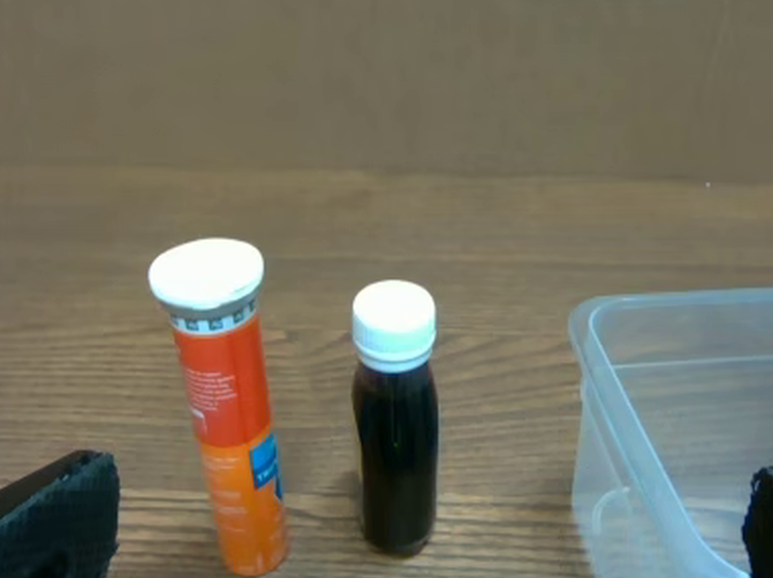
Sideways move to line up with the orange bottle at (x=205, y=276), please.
Left 68 mm
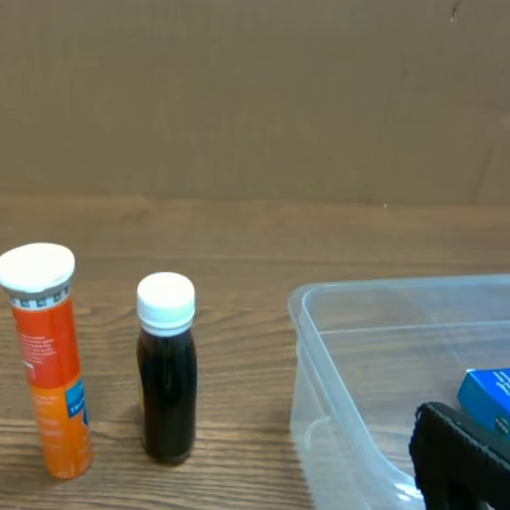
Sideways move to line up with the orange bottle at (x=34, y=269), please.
Left 68 mm
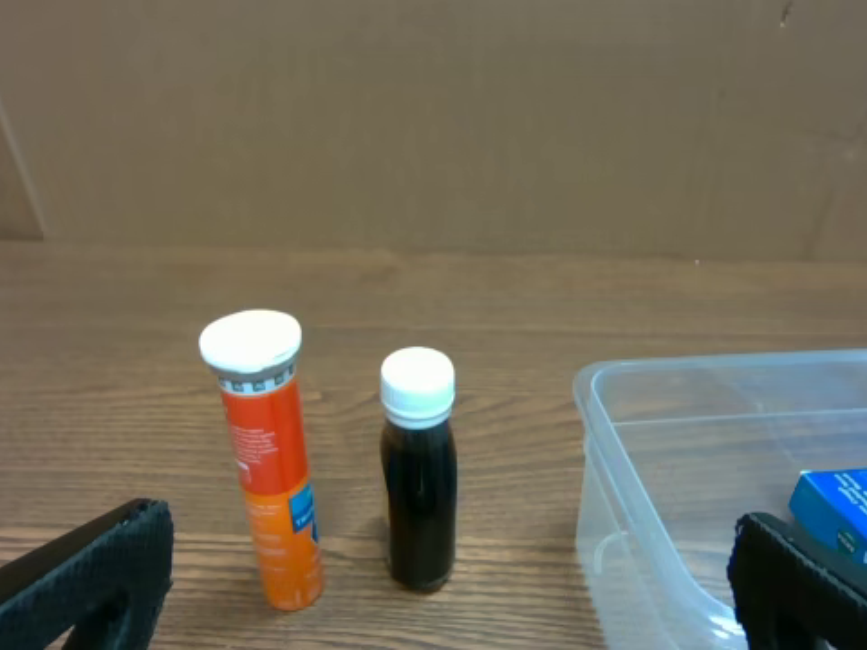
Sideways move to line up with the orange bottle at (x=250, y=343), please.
Left 67 mm
